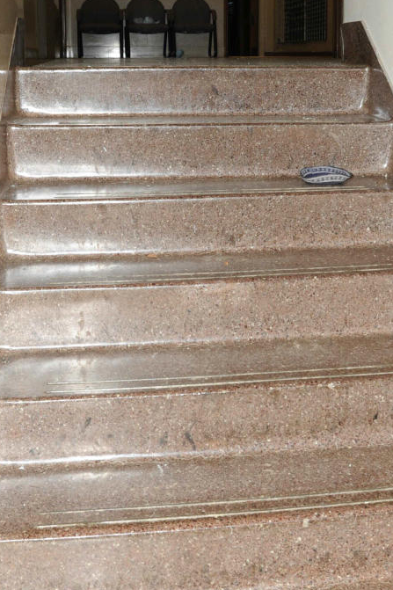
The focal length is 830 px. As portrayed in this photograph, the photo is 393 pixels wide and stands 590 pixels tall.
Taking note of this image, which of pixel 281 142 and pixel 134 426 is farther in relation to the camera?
pixel 281 142

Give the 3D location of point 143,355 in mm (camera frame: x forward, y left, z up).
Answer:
(2125, 130, -147)

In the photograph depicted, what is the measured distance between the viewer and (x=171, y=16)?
23.9ft

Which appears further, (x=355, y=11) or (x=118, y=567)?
(x=355, y=11)

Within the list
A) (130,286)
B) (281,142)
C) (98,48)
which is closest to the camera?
(130,286)

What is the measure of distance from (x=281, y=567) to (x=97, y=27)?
6.18 metres

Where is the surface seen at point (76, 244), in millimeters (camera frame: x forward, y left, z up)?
(2410, 346, 148)

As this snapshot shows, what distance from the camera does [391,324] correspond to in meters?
2.26

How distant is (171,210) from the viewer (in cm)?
240

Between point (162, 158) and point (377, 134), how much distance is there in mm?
735

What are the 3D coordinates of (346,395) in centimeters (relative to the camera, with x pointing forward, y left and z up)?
(196, -35, -23)

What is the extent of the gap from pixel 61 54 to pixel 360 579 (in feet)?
20.8

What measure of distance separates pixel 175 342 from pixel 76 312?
0.27 metres

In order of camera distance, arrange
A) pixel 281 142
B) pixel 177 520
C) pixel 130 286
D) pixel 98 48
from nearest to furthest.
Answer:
1. pixel 177 520
2. pixel 130 286
3. pixel 281 142
4. pixel 98 48

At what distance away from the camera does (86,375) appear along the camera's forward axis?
2014 mm

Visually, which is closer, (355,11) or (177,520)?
(177,520)

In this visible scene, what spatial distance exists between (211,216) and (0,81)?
85cm

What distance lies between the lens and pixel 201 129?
267 cm

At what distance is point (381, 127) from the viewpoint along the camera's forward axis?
2.71 metres

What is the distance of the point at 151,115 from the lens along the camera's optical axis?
2.93 metres

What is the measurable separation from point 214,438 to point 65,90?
4.99 feet

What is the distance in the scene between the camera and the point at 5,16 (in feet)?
9.36

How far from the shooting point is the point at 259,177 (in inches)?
107
